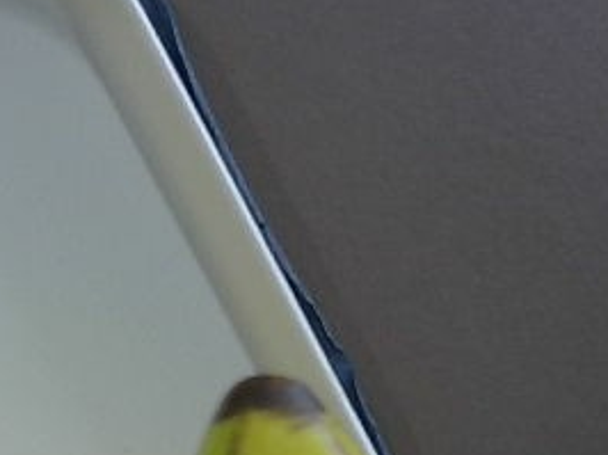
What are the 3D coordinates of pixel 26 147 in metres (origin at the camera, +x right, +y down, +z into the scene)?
(-0.051, -0.015, 0.196)

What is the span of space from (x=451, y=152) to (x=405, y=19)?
0.028 metres

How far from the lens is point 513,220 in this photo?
22.7cm

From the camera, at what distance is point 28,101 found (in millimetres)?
197

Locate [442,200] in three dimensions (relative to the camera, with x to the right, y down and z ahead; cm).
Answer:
(2.8, -0.5, 22.2)

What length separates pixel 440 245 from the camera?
0.221 meters

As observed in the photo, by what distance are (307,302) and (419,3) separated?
66mm

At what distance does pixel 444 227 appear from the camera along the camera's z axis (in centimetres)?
22.2

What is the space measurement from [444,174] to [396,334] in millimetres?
35

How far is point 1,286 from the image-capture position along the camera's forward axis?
0.192 metres

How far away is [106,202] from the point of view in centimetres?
19.9

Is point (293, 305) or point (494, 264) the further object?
point (494, 264)

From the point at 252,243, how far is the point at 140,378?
0.033 m

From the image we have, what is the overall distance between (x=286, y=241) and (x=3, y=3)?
0.069m

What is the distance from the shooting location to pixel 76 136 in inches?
7.83

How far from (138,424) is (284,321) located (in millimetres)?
34

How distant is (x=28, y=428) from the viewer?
191mm

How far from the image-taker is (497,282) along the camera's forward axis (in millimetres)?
224

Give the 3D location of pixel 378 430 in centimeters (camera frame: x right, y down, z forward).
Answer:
(1.5, 4.1, 21.2)

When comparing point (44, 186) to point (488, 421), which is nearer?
point (44, 186)
